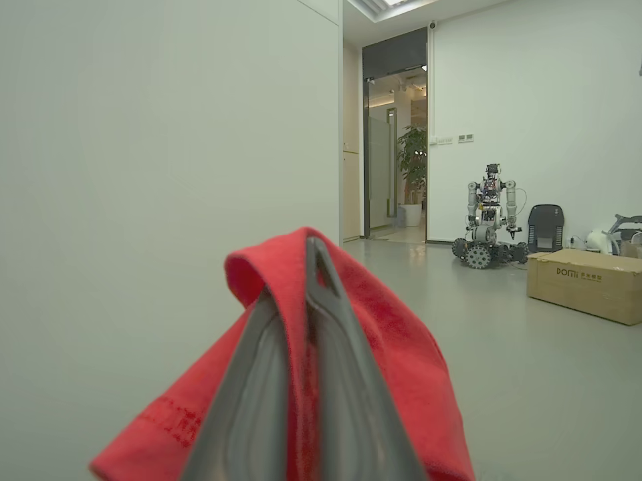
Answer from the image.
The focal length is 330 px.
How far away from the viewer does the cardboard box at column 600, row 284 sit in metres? 1.84 metres
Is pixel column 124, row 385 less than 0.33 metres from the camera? no
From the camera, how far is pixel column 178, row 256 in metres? 0.65 metres
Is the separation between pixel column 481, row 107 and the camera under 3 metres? no
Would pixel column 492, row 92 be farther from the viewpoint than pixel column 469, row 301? yes
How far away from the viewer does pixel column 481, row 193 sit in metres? 3.39 metres
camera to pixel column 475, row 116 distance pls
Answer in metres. 3.77 metres
